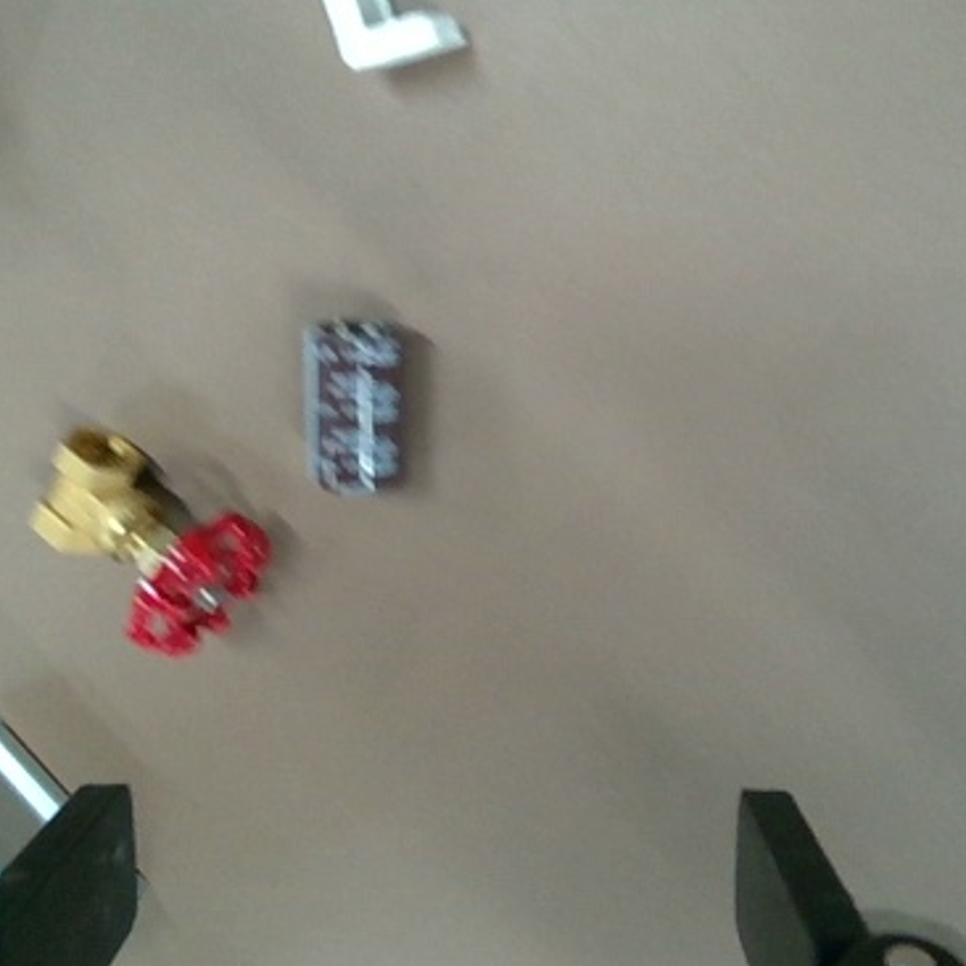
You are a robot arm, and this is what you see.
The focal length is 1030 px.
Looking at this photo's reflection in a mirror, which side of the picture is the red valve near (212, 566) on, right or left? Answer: right
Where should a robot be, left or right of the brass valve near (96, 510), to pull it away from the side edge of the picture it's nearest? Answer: right
